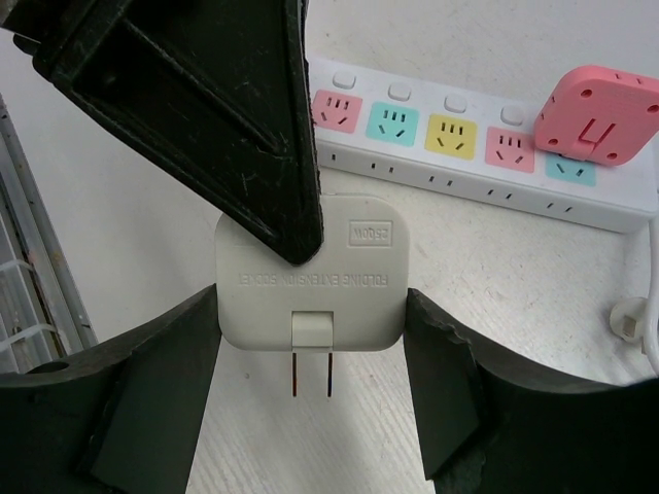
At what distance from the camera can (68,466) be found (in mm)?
64

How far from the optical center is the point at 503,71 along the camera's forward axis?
0.35m

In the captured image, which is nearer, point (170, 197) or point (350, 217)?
point (350, 217)

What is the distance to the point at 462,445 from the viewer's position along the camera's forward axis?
0.267ft

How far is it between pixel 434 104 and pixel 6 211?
0.32 m

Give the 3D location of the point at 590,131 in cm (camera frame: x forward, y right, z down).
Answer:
(25.4, 16.6, -7.8)

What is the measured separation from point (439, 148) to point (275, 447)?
0.22 meters

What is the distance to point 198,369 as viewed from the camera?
11.6cm

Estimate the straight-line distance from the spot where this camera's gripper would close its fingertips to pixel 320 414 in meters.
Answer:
0.12

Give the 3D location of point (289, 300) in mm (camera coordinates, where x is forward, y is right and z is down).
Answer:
(136, -13, 16)

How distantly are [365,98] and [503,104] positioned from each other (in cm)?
10.2

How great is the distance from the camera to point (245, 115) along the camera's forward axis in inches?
4.46

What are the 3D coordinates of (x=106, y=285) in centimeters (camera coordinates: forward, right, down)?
(26.1, -14.6, 2.1)

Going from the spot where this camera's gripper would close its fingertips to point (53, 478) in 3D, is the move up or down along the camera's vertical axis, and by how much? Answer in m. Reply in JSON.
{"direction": "down", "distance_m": 0.018}

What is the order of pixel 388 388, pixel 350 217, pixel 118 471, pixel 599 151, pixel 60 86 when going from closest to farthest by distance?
pixel 118 471 < pixel 60 86 < pixel 350 217 < pixel 388 388 < pixel 599 151

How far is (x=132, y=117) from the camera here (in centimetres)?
10.9

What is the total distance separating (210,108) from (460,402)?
98mm

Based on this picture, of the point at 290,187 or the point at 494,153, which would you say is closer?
the point at 290,187

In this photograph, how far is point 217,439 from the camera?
227 mm

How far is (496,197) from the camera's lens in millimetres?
284

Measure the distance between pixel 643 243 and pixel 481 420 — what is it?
297 millimetres

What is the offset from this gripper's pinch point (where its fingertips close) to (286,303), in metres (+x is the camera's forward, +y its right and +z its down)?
(-0.014, -0.008, 0.000)

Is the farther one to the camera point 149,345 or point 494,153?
point 494,153

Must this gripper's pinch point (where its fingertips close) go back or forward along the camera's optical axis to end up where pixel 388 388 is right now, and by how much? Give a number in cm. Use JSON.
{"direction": "forward", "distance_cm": 9.3}

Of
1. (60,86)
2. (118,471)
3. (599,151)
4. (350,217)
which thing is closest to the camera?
(118,471)

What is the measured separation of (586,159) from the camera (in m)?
0.27

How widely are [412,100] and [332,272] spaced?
0.21 meters
